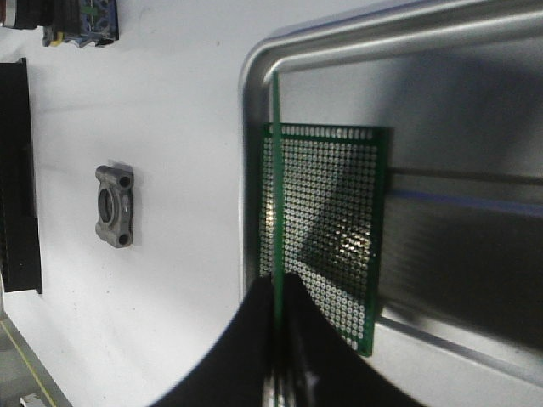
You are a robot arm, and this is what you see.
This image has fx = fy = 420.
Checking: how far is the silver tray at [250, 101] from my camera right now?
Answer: Depth: 17.5 centimeters.
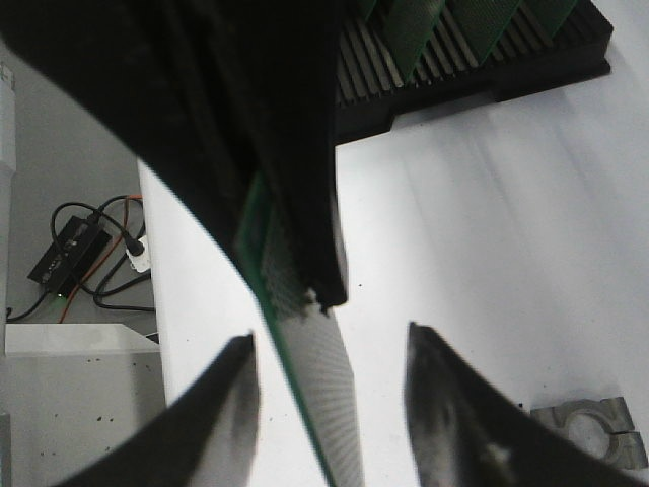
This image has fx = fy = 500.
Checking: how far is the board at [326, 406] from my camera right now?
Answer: Depth: 9.2 centimeters.
